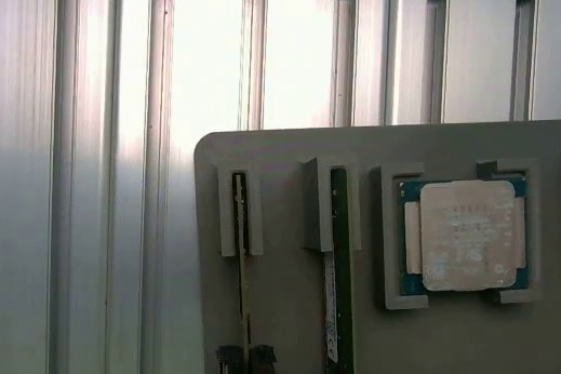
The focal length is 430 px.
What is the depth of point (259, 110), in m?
0.18
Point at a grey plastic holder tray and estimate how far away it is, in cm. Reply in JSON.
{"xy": [481, 363], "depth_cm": 17.8}
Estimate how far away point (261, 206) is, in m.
0.17
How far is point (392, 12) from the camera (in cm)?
18.4
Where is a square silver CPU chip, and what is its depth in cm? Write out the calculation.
Position in the image: (467, 216)
Edge pixels: (467, 180), (470, 290)
Size in pixels = √((470 - 467)² + (290 - 180)²) = 110 px
Physical size ≈ 4.2 cm
Distance = focal length · physical size / size in pixels = 430 · 4.2 / 110 = 16.4 cm
